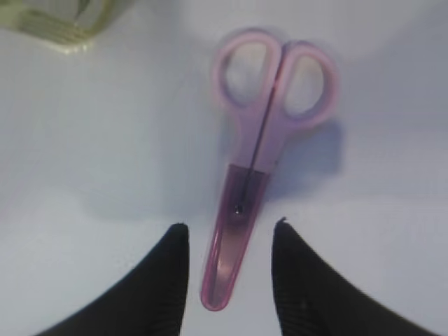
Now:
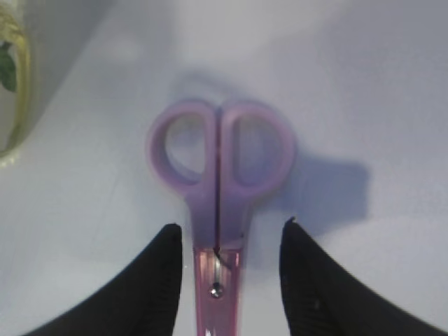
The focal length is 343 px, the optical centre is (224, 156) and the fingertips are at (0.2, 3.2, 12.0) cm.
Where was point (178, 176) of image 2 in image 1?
[232, 99]
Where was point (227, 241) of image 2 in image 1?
[262, 164]
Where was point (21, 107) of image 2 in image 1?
out of view
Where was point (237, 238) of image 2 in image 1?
[271, 163]
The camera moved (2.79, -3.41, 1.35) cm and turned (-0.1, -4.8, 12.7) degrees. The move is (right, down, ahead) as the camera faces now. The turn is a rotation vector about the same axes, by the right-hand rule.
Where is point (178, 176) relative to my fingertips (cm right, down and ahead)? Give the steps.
Same point in image 1: (232, 99)
Lens distortion: small
Corrected for the turn = (232, 99) rotated by (0.1, 4.8, -12.7) degrees = (248, 95)
Shift in y = 95 - 176 = -81 px
Pixels from centre = 95 - 156 = -61 px
Depth = (focal length × move down - pixels from centre × move ahead) / shift = (343 × (-3.41) - (-61) × 1.35) / (-81) = (-1169.63 - (-82.35)) / (-81) = -1087.28 / (-81) = 13.4 cm
Right of the camera = (x - centre x) × depth / focal length = (178 - 224) × 13.4 / 343 = -1.8 cm
Down from the camera = (y - centre y) × depth / focal length = (176 - 156) × 13.4 / 343 = 0.8 cm
From the fingertips = (right, down, depth) - fingertips = (-1.8, 0.8, 13.4) - (0.2, 3.2, 12.0) = (-2.0, -2.4, 1.4) cm
Between the fingers? no
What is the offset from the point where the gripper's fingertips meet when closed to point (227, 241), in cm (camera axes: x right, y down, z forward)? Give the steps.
Same point in image 1: (262, 164)
Lens distortion: small
Corrected for the turn = (262, 164) rotated by (0.1, 4.8, -12.7) degrees = (292, 152)
Shift in y = 152 - 241 = -89 px
Pixels from centre = 152 - 156 = -4 px
Depth = (focal length × move down - pixels from centre × move ahead) / shift = (343 × (-3.41) - (-4) × 1.35) / (-89) = (-1169.63 - (-5.4)) / (-89) = -1164.23 / (-89) = 13.1 cm
Right of the camera = (x - centre x) × depth / focal length = (227 - 224) × 13.1 / 343 = 0.1 cm
Down from the camera = (y - centre y) × depth / focal length = (241 - 156) × 13.1 / 343 = 3.2 cm
From the fingertips = (right, down, depth) - fingertips = (0.1, 3.2, 13.1) - (0.2, 3.2, 12.0) = (-0.1, 0.0, 1.1) cm
Between the fingers? maybe
